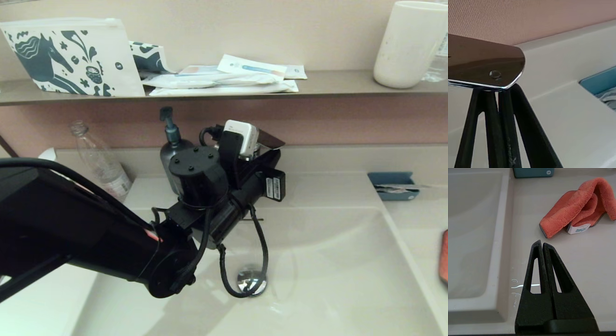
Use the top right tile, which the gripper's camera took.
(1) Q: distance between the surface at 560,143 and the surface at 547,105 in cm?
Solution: About 6.9 centimetres.
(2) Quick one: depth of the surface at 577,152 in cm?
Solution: About 36.5 centimetres.
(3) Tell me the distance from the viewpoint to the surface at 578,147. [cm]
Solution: About 37.2 centimetres.
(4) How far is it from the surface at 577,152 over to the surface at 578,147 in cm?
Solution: About 0.9 centimetres.
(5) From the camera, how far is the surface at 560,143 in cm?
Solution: About 36.6 centimetres.
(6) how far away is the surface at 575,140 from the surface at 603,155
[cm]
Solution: About 3.8 centimetres.
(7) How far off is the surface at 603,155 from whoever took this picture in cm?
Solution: About 37.2 centimetres.
